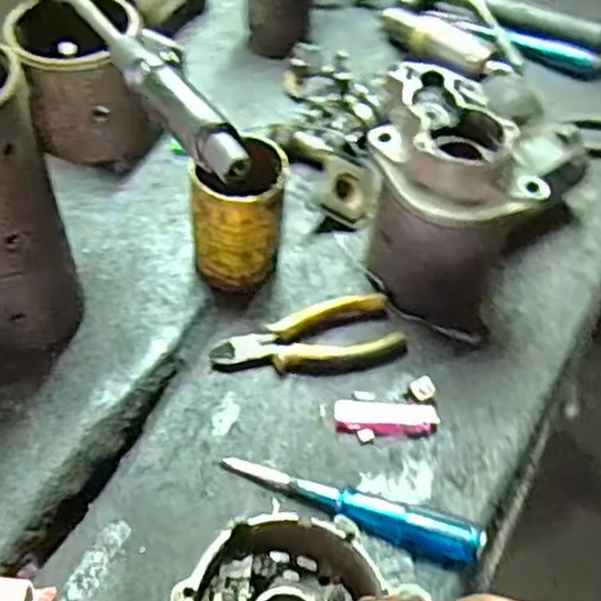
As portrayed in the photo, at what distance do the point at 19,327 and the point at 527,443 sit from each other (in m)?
0.405

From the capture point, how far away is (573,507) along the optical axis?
1.371 meters

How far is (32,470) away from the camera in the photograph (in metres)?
0.582

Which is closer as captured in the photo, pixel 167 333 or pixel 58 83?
pixel 58 83

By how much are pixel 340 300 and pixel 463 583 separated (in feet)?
0.806

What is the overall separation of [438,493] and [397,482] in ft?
0.103

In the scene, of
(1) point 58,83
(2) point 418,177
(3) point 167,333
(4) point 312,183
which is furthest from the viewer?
(4) point 312,183

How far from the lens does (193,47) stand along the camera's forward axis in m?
0.887

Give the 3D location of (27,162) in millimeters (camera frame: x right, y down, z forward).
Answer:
(-181, -91, 529)

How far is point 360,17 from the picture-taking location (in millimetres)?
946

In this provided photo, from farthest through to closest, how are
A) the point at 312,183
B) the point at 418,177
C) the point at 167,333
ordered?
1. the point at 312,183
2. the point at 167,333
3. the point at 418,177

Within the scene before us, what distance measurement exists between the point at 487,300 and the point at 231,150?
1.093 ft

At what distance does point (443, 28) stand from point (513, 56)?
0.086 meters

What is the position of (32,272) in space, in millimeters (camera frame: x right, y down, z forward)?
(-197, -20, 584)

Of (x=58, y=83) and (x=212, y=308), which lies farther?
(x=212, y=308)

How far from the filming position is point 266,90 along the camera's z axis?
0.857 metres

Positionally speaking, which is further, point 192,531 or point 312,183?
point 312,183

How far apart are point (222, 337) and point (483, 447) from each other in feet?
0.748

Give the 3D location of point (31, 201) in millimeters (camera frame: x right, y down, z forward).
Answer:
(-186, -68, 553)

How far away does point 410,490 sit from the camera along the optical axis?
0.596 m

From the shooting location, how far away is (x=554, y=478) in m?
1.377

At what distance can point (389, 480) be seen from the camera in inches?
23.64

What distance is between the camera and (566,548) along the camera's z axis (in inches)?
52.62
